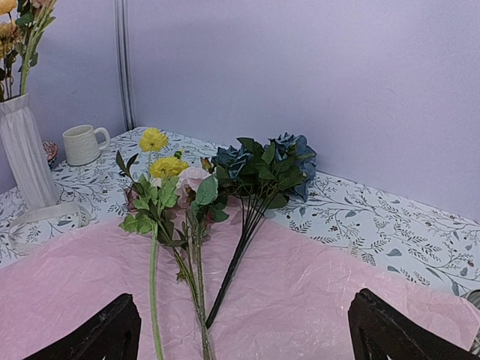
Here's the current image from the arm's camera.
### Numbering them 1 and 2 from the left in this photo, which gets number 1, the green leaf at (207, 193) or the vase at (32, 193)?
The vase.

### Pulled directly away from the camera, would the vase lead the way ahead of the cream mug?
No.

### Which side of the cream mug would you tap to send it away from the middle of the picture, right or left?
Right.

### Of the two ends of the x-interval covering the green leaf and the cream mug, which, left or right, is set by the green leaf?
Right.

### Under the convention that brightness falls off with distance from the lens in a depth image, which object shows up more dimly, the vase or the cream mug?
The cream mug.

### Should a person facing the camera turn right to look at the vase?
Yes.

